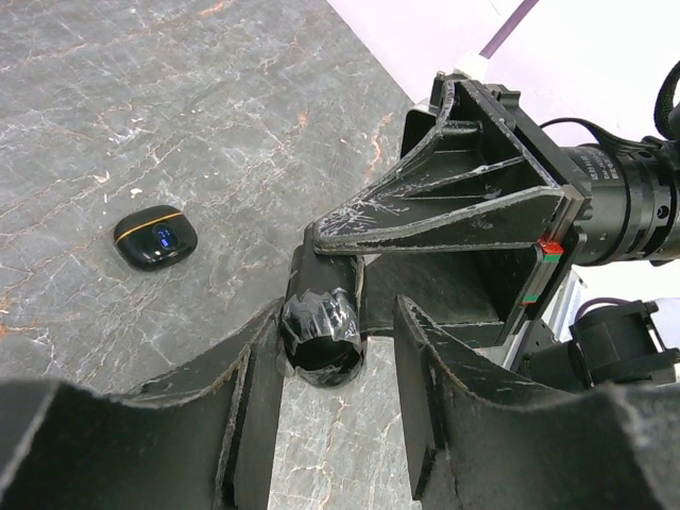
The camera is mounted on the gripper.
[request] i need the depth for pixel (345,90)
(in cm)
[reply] 58.0 cm
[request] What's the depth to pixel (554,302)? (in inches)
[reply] 24.3 in
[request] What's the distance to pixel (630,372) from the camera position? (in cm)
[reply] 36.9 cm
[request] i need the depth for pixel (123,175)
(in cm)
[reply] 32.4 cm
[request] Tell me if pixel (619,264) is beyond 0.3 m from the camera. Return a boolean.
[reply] true
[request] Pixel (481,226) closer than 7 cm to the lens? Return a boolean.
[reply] false
